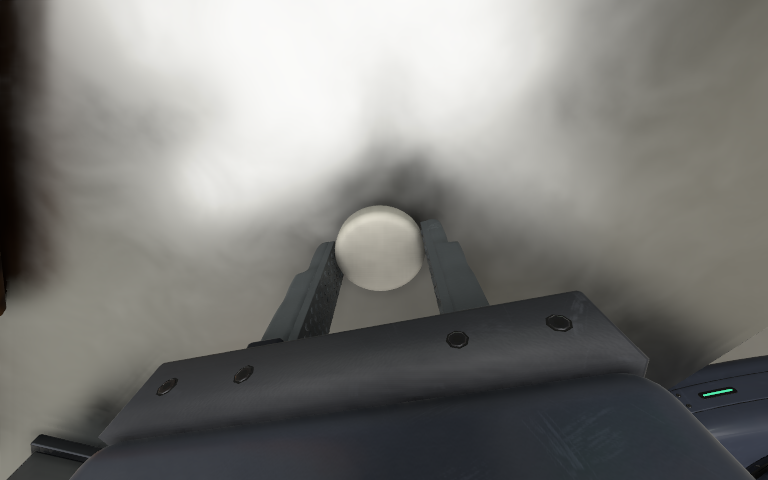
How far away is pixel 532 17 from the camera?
0.124 meters

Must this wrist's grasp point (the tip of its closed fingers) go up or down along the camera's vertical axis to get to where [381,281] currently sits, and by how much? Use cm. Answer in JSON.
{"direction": "down", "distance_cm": 1.9}

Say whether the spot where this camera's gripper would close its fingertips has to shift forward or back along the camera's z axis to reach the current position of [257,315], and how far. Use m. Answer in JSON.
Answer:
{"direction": "forward", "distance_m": 0.050}

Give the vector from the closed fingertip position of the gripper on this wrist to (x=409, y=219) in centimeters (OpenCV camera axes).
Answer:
(1.5, -1.4, -1.7)

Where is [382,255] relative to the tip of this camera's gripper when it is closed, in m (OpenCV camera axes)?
(0.001, 0.004, -0.014)

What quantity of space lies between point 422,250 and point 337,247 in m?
0.044

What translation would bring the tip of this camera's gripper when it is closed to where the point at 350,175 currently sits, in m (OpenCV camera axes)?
(-0.018, -0.041, 0.001)

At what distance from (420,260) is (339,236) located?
0.044 meters

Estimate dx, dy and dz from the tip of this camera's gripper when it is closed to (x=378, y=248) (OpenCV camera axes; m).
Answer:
(-0.001, 0.001, -0.016)

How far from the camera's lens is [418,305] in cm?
20.1

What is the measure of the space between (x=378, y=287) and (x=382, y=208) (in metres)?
0.044

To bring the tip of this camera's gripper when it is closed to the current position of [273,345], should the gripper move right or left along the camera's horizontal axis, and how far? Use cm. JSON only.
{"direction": "left", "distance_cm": 2.7}

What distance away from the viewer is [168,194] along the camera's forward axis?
163mm

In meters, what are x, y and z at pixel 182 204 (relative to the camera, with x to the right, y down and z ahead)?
(-0.122, -0.022, 0.166)

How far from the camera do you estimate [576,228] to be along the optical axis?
6.78 inches

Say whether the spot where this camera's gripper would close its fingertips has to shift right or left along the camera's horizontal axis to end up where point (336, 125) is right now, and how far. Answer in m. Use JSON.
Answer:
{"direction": "left", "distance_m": 0.023}

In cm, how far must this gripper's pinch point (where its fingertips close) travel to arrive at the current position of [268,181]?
7.6

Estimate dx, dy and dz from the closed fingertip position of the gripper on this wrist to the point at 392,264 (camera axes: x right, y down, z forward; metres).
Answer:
(0.006, 0.009, -0.011)

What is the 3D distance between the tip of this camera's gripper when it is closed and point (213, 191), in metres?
0.105

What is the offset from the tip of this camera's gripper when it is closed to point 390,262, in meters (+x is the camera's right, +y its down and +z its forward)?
(0.005, 0.008, -0.012)
